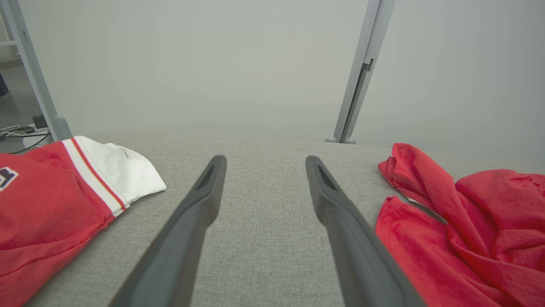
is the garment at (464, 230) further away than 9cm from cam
Yes
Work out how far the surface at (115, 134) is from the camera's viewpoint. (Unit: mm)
383mm
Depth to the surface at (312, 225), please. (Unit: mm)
226mm
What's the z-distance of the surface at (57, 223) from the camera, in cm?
16.2cm
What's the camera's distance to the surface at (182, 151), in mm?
338mm
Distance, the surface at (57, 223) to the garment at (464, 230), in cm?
37.7cm
